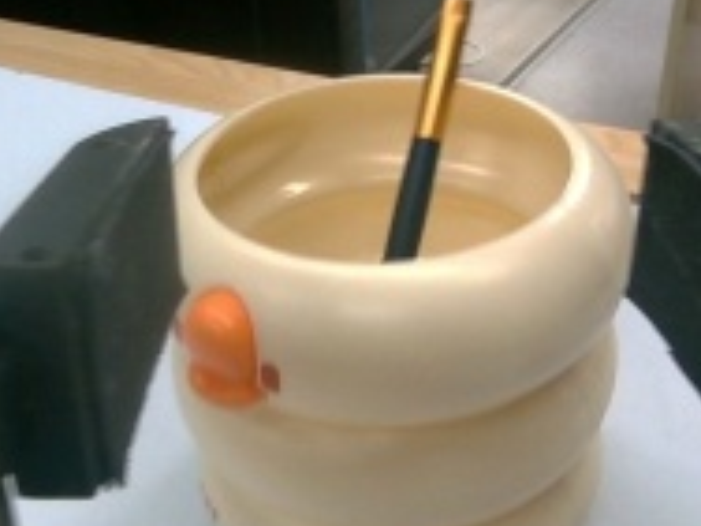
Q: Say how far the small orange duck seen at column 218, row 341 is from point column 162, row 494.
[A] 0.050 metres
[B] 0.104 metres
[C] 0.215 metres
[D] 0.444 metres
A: B
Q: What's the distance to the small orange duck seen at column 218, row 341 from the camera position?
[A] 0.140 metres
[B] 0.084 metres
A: A
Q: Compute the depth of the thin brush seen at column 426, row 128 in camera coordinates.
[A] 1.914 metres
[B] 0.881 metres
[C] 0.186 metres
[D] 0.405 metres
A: C
